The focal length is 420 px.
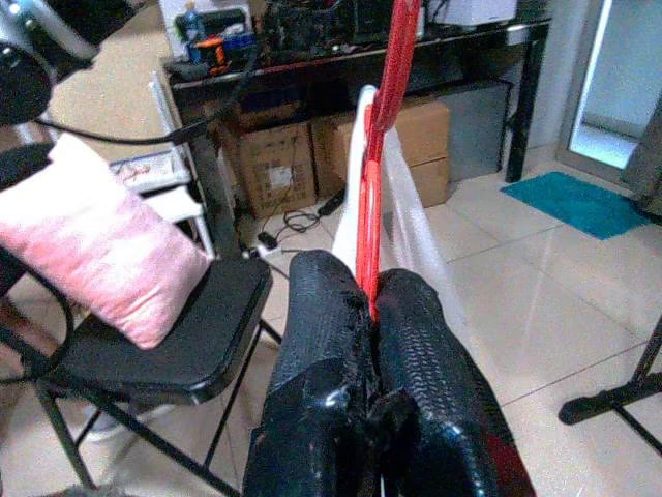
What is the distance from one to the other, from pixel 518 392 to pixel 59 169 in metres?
1.103

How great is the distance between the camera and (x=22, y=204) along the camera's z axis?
650 mm

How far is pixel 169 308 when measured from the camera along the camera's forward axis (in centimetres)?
77.2

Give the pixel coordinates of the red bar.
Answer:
[386,93]

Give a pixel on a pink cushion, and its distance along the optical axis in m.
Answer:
(98, 255), 0.708 m

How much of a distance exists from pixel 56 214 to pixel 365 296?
0.754 metres

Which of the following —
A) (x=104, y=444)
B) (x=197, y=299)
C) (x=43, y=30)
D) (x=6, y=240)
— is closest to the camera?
(x=43, y=30)

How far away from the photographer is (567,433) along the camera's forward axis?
3.002ft

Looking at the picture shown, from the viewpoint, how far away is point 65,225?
26.87 inches

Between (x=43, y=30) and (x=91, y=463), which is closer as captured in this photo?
(x=43, y=30)

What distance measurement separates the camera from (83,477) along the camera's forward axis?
934mm

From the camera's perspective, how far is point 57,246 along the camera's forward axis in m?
0.676

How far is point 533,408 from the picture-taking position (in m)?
0.978

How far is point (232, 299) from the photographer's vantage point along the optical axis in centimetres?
83.5

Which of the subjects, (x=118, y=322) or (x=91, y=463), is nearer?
(x=118, y=322)

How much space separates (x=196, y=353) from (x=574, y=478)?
0.795 meters

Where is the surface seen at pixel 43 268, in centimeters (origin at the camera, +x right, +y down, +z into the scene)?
(-47.4, 3.9, 67.8)

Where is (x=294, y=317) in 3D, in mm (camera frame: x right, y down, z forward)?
(-7, 13, 74)

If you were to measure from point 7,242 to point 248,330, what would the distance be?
0.416m
